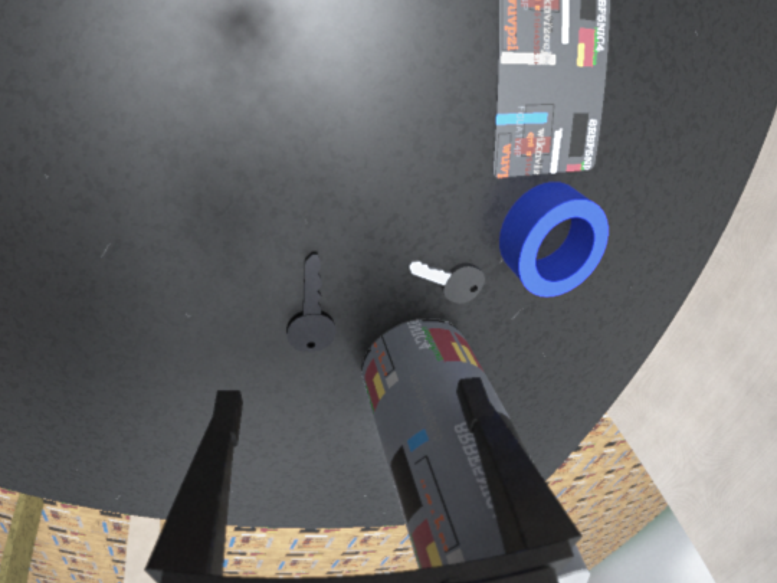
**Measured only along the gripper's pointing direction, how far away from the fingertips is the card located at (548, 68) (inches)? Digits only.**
2.4

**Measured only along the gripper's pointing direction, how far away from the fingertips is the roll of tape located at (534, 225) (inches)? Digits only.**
1.7

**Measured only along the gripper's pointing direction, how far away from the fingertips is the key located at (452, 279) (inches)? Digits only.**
2.2

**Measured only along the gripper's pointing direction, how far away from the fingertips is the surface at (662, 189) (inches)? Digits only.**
2.9

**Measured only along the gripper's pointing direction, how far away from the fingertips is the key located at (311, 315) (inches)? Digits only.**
1.9

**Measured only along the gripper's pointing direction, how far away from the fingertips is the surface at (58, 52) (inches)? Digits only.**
1.7

